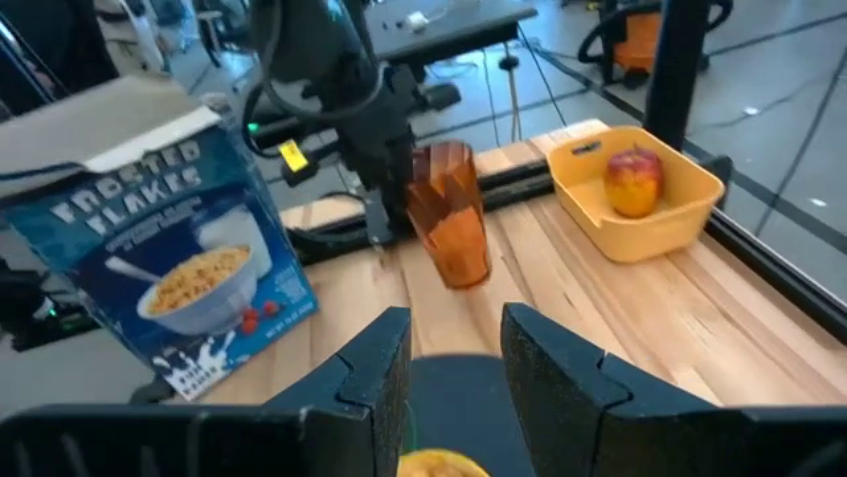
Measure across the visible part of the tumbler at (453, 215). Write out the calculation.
Actual size ≈ 7.9 cm
Edges: (411, 220), (482, 212)
Size in the image = √((482 - 411)² + (220 - 212)²) = 71 px
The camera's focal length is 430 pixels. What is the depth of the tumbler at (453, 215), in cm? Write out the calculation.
Depth = focal length × actual size / size in the image = 430 × 7.9 / 71 = 47.8 cm
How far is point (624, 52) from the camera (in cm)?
259.5
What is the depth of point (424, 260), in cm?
62.0
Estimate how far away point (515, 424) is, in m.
0.41
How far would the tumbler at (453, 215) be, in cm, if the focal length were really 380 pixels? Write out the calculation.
Depth = focal length × actual size / size in the image = 380 × 7.9 / 71 = 42.3 cm
